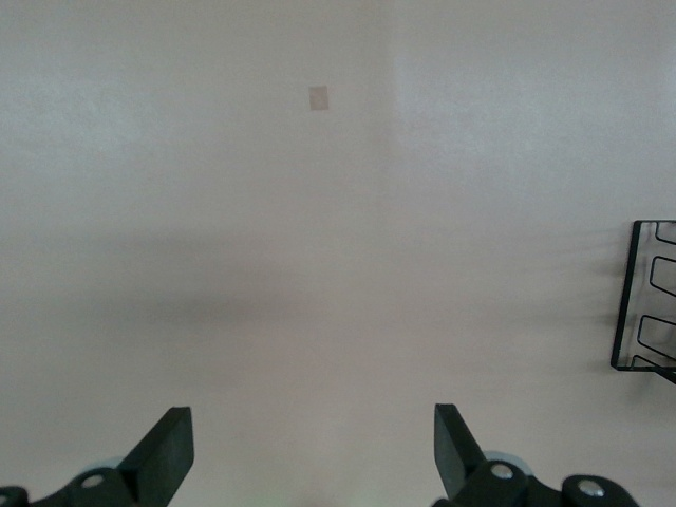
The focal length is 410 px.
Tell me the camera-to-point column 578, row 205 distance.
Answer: 56.6 cm.
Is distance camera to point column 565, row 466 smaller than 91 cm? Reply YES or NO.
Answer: YES.
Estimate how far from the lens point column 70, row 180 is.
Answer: 55.3 cm.
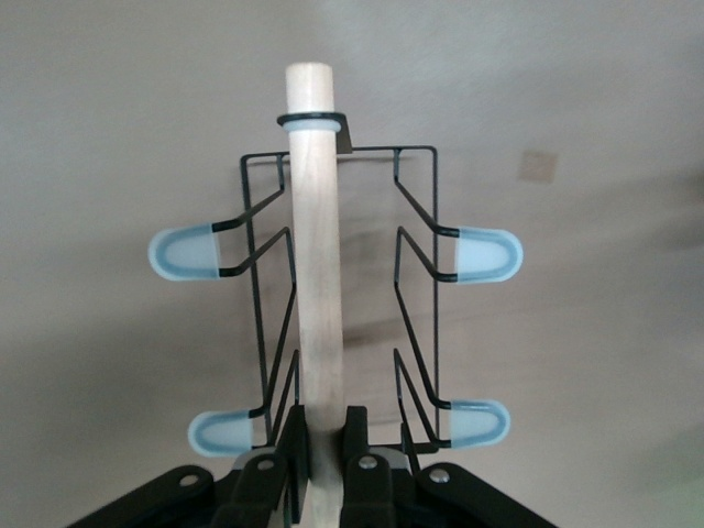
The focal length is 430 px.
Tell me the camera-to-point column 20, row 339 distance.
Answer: 34.3 cm.
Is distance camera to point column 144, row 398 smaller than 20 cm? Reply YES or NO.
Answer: NO.
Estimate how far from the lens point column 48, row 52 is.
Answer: 29.0 cm.
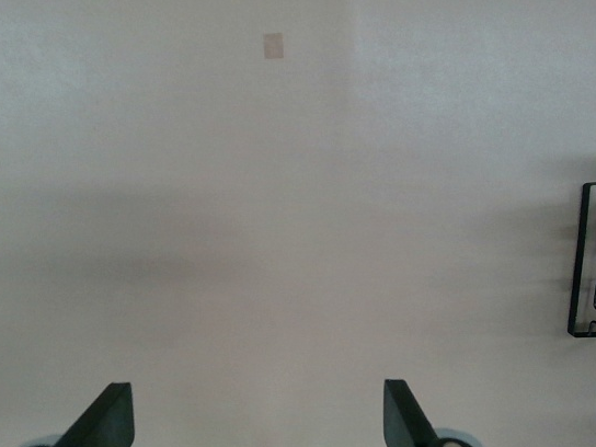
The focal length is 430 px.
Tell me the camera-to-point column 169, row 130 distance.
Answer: 54.8 cm.
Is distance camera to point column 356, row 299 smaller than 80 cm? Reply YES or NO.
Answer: YES.
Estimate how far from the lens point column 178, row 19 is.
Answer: 51.8 cm.
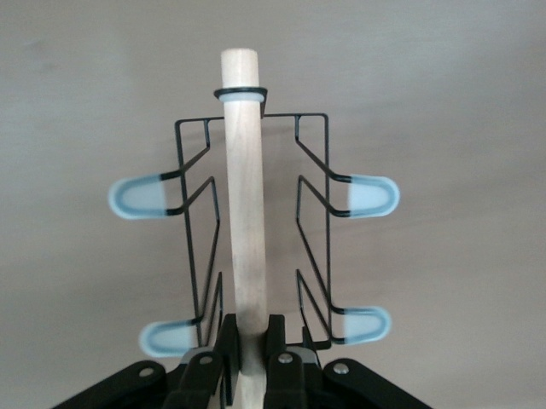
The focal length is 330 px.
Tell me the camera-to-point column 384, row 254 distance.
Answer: 41.8 cm.
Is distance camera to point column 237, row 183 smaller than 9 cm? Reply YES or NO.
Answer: NO.
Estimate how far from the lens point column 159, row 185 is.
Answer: 16.3 cm.
